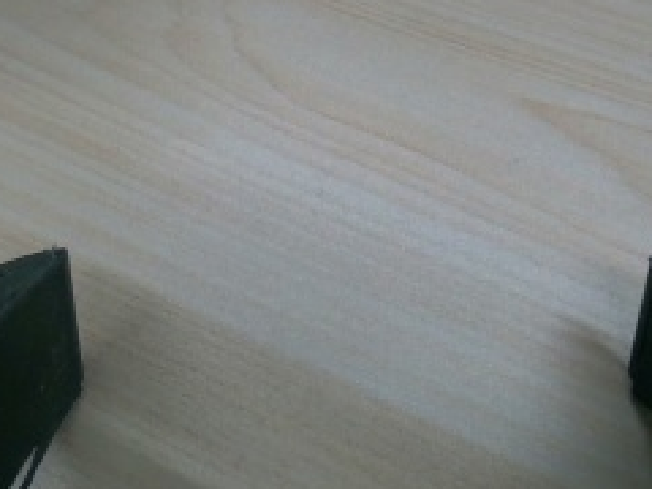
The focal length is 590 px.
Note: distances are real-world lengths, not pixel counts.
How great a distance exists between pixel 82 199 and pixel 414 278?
0.06m

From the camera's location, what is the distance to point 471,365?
0.10 metres

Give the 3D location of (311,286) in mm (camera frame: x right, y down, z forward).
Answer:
(-3, 7, 104)

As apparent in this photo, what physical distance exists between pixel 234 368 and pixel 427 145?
0.190 feet

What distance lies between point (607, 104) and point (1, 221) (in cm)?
12.4

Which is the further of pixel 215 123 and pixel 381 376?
pixel 215 123

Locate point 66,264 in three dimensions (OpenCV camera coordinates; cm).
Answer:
(-3.5, 0.3, 7.7)

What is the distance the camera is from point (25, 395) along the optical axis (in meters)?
0.07

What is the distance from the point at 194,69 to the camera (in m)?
0.13

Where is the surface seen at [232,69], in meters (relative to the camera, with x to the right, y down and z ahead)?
(-0.020, -0.038, 0.126)

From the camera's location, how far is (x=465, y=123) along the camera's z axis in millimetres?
122

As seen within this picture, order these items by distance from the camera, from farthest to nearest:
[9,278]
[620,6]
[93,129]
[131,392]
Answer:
[620,6] > [93,129] > [131,392] > [9,278]

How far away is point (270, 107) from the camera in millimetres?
122

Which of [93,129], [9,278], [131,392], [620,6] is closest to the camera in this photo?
[9,278]

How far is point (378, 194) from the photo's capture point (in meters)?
0.11

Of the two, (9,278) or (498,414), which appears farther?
(498,414)

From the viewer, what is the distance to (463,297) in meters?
0.10

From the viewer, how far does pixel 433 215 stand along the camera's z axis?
0.11 metres

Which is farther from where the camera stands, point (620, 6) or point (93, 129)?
point (620, 6)

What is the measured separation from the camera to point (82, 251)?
105 mm

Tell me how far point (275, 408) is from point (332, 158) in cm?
4.9

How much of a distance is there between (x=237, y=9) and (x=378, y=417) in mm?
95

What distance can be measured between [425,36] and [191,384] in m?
0.09
